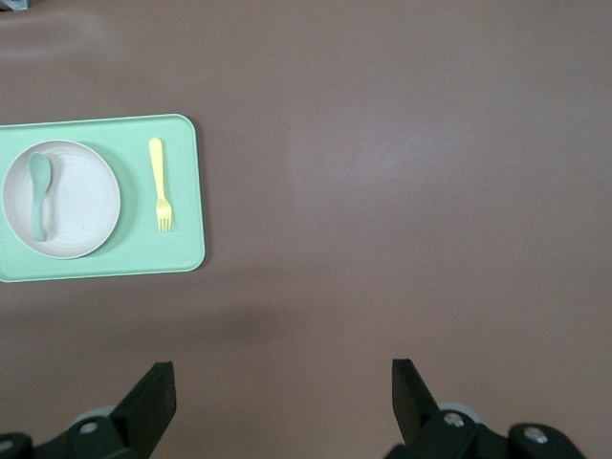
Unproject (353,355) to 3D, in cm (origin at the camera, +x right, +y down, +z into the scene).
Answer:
(7.8, 21.6, 64.2)

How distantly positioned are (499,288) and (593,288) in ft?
0.53

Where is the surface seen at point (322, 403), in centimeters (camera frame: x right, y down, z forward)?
(2.5, 30.3, 64.9)

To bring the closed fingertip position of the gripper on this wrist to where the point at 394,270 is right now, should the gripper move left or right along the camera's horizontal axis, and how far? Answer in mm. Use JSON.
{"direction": "right", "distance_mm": 157}

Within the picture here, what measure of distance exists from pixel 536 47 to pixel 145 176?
685 mm

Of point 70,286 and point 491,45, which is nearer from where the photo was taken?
point 491,45

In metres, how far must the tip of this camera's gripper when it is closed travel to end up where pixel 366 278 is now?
0.48

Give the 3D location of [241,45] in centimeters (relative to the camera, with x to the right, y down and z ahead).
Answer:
(-11.1, -30.8, 61.0)

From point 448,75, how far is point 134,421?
65.3cm

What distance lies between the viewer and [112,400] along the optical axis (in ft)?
2.15

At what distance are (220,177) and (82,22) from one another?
1.128 feet

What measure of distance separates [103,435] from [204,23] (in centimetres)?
65.7

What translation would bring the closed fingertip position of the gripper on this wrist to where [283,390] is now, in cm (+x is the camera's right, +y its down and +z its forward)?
(-3.3, 22.1, 48.5)

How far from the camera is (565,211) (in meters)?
0.62

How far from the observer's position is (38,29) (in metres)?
0.61

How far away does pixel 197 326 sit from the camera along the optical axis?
0.64 m

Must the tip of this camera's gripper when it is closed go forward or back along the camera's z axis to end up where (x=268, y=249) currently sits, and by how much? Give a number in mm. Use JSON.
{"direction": "forward", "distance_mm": 469}

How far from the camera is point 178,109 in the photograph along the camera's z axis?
2.031 ft

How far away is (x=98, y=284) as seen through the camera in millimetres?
642

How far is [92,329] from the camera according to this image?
0.65 meters

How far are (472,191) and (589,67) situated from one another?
0.902ft

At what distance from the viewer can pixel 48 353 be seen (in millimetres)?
652

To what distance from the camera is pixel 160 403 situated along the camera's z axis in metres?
0.13
